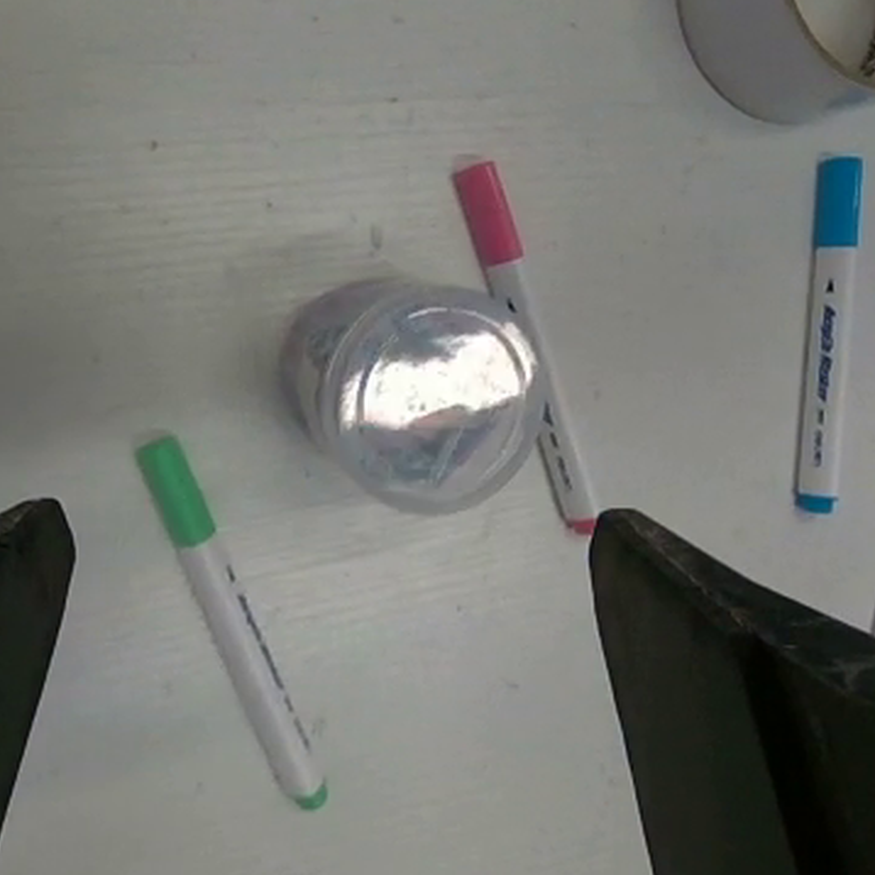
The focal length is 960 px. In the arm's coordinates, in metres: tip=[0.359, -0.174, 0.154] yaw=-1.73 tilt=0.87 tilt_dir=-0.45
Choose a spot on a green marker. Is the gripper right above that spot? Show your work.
Green marker: at (164, 465)
Going straight down, the gripper lands at: (199, 448)
Offset right in the picture: about -0.011 m
Offset up in the picture: about -0.004 m
Picture right, in the arm's axes = (cos(yaw), sin(yaw)) = (cos(-1.73), sin(-1.73)) = (-0.159, -0.987)
Picture up, in the arm's axes = (-sin(yaw), cos(yaw)) = (0.987, -0.159)
Move = offset right * picture right + offset up * picture up = -0.011 * (-0.159, -0.987) + (-0.004) * (0.987, -0.159) = (-0.002, 0.011) m
Target = tip + move = (0.359, -0.174) + (-0.002, 0.011) = (0.357, -0.163) m
Distance to move = sqrt((-0.002)^2 + 0.011^2) = 0.011 m
Lined up (within 0.02 m)? 0.011 < 0.02, so yes
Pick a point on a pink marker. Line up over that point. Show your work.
Pink marker: at (480, 189)
Going straight down, the gripper lands at: (199, 448)
Offset right in the picture: about 0.083 m
Offset up in the picture: about 0.076 m
Picture right, in the arm's axes = (cos(yaw), sin(yaw)) = (cos(-1.73), sin(-1.73)) = (-0.159, -0.987)
Picture up, in the arm's axes = (-sin(yaw), cos(yaw)) = (0.987, -0.159)
Move = offset right * picture right + offset up * picture up = 0.083 * (-0.159, -0.987) + 0.076 * (0.987, -0.159) = (0.062, -0.094) m
Target = tip + move = (0.359, -0.174) + (0.062, -0.094) = (0.421, -0.268) m
Distance to move = sqrt(0.062^2 + (-0.094)^2) = 0.113 m
Lined up already (within 0.02 m)? 0.113 >= 0.02, so no
